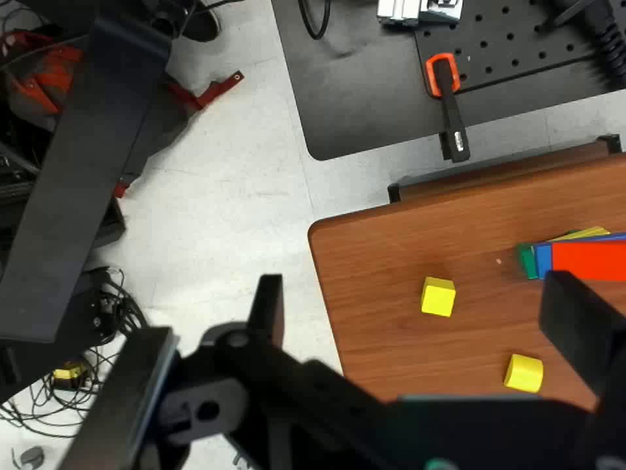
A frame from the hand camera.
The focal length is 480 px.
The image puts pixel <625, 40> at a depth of 445 mm.
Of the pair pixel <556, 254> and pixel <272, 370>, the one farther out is pixel <556, 254>.
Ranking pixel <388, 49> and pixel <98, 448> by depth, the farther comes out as pixel <388, 49>.
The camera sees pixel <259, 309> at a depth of 131 mm.
